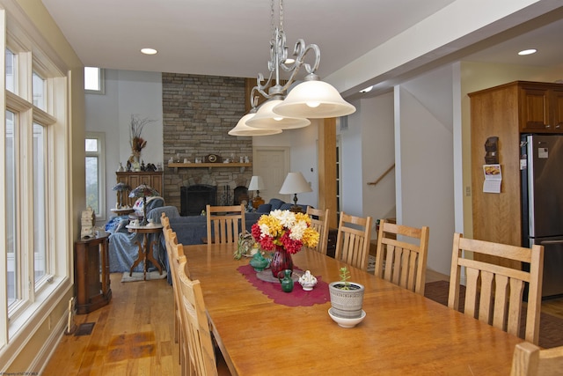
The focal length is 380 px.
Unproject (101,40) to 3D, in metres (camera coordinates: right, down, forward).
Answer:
(-1.56, -1.28, 3.28)

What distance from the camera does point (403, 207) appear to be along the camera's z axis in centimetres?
498

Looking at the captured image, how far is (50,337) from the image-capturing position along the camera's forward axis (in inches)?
110

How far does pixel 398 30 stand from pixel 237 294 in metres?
2.53

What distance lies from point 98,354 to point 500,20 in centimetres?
356

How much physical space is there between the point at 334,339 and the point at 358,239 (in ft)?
4.40

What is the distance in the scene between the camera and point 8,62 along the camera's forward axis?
238 centimetres

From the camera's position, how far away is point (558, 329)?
3.17 meters

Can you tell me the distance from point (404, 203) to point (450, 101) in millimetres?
1472

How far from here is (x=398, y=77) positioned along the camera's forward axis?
4.84 metres

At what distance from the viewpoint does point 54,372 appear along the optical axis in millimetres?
2549

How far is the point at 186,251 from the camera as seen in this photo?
295 cm

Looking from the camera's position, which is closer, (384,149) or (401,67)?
(401,67)

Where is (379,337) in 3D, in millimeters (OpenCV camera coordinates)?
(342, 521, 1322)

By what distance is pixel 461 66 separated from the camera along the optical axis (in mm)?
4301

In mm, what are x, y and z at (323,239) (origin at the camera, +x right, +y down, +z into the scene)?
(342, 424, 3102)

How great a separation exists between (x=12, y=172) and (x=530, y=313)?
2.88m

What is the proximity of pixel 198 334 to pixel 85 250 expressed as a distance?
297cm

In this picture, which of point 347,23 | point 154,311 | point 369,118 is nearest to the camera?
point 347,23

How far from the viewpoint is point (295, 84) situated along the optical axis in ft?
27.0

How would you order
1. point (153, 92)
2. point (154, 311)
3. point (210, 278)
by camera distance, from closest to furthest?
1. point (210, 278)
2. point (154, 311)
3. point (153, 92)

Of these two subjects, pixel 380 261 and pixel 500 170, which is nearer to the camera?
pixel 380 261

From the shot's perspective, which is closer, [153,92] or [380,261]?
[380,261]
